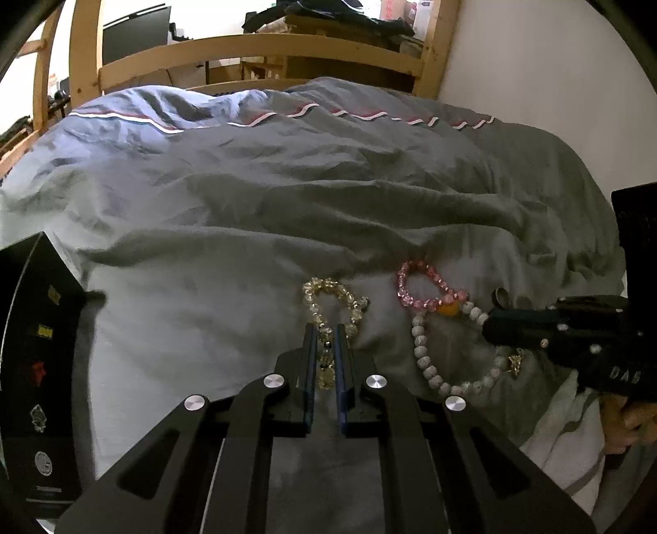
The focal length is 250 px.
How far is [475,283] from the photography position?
0.619ft

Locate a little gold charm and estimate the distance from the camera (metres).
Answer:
(513, 363), 0.148 metres

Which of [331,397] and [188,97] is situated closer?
[331,397]

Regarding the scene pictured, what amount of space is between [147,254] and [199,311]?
0.201 feet

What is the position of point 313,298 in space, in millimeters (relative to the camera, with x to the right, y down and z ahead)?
(-8, 15, 157)

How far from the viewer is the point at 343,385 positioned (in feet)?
0.261

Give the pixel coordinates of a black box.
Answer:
(36, 370)

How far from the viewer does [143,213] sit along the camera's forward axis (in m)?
0.162

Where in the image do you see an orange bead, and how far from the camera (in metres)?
(448, 309), 0.168 metres

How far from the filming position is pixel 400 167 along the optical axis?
256 millimetres

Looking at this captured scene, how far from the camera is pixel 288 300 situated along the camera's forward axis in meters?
0.153

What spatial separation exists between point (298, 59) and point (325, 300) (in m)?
0.781

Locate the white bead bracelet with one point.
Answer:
(423,349)

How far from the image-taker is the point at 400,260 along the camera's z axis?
7.84 inches

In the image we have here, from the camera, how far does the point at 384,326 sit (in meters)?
0.154

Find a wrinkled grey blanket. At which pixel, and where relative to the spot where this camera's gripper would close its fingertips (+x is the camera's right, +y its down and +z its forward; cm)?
(246,213), offset (-6.0, -8.0, 5.2)

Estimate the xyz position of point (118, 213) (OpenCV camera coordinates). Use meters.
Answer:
(-0.169, -0.048, 0.150)

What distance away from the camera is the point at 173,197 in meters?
0.177

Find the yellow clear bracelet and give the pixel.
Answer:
(329, 296)

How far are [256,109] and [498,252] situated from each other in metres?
0.412

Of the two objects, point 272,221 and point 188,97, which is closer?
point 272,221

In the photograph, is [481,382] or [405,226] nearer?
[481,382]

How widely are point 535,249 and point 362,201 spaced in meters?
0.229
